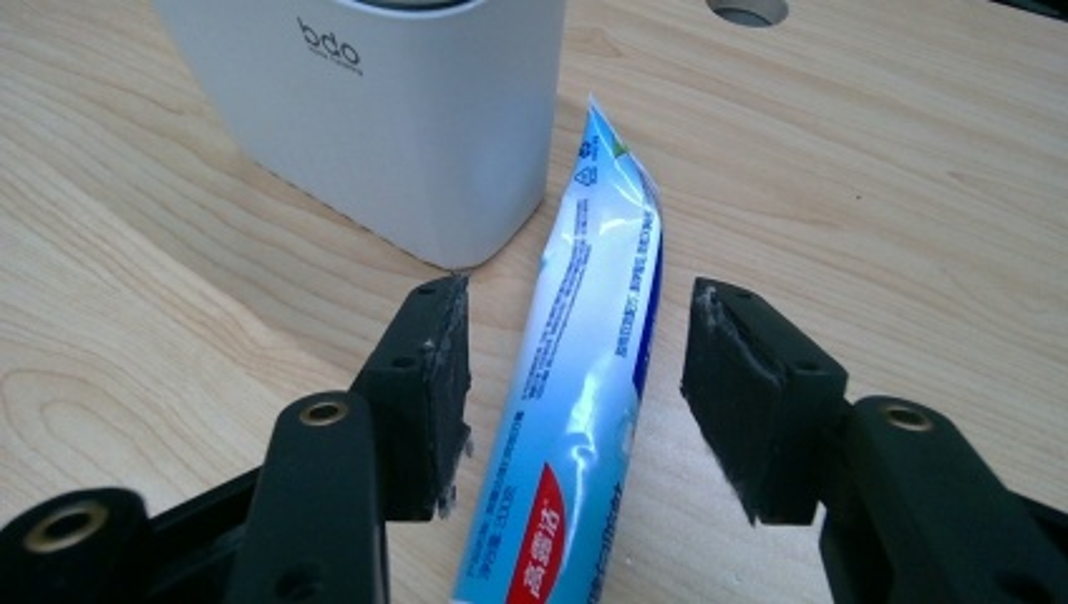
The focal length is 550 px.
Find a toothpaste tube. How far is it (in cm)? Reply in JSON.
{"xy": [542, 524], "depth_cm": 13.8}
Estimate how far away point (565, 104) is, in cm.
27.7
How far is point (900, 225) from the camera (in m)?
0.241
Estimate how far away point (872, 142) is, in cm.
26.8
